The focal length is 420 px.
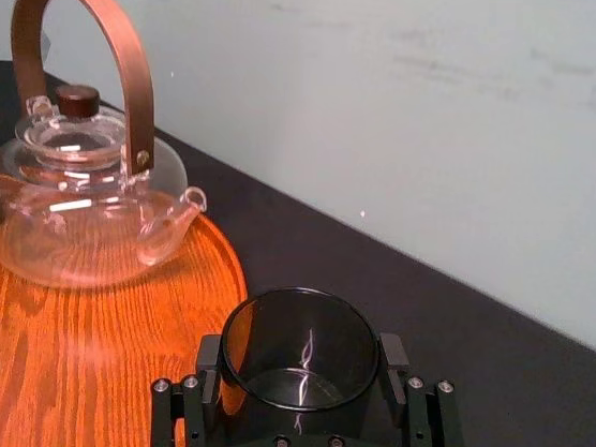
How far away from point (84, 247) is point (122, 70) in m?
0.113

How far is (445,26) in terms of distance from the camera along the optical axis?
12.61 inches

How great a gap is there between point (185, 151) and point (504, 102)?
0.361m

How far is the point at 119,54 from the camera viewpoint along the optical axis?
226mm

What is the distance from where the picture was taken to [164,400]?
145 mm

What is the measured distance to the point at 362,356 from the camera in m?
0.184

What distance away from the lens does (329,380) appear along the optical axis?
0.668 feet

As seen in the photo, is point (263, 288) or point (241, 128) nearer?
point (263, 288)

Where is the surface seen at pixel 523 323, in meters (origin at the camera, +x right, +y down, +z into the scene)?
(0.178, 0.079, 0.336)

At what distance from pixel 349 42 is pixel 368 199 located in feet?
0.473

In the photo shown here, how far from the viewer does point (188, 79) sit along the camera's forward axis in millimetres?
511

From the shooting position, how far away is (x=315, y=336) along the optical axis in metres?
0.203

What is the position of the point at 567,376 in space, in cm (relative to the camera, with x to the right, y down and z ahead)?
(18.5, 10.6, 29.4)

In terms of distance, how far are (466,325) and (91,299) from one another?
0.893ft

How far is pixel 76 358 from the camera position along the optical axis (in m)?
0.240

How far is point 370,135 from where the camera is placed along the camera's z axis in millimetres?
388

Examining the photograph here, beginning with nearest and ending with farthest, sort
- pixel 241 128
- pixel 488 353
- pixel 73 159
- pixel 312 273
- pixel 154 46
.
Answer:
pixel 73 159, pixel 488 353, pixel 312 273, pixel 241 128, pixel 154 46

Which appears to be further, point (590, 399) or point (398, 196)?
point (398, 196)

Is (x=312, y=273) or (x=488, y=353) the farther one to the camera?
(x=312, y=273)

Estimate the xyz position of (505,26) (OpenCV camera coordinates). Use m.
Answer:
(0.145, -0.138, 0.297)

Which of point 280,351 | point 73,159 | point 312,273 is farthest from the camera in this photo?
point 312,273

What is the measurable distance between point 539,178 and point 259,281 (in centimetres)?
22.4

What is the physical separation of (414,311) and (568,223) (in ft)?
0.427
